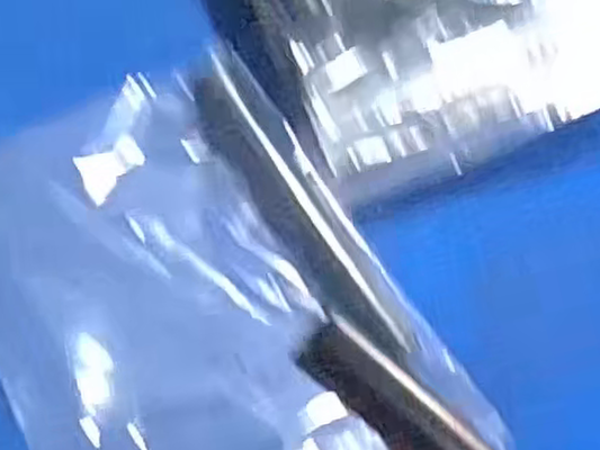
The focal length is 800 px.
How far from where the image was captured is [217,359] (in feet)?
1.470

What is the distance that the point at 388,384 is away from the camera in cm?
28.6

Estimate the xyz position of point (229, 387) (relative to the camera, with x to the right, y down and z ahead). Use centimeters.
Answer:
(-3.9, 8.9, 44.0)

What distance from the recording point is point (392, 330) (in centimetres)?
45.4

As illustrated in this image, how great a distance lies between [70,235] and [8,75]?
22.6 cm

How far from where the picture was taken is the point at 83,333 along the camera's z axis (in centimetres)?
45.8

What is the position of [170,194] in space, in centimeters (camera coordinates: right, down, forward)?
(-8.2, -2.0, 51.3)

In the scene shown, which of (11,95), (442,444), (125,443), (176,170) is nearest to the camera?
(442,444)

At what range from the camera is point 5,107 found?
0.654 metres

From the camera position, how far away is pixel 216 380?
1.450 feet

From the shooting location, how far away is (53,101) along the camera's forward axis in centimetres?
66.0

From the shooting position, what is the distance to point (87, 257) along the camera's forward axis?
48.5 cm

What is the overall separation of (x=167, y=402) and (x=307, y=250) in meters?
0.122

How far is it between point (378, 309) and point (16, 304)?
0.208 m

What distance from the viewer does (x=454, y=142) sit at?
0.499 metres

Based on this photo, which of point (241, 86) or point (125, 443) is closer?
point (125, 443)

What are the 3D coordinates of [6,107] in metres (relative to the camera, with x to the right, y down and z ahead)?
(-0.236, -0.095, 0.654)

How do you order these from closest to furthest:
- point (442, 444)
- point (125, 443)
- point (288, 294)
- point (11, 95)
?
point (442, 444)
point (125, 443)
point (288, 294)
point (11, 95)

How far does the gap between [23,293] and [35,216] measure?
0.173 feet

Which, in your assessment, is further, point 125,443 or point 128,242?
point 128,242

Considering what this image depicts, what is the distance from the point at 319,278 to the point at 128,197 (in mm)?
134

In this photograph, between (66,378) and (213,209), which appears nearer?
(66,378)

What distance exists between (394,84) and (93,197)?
200mm
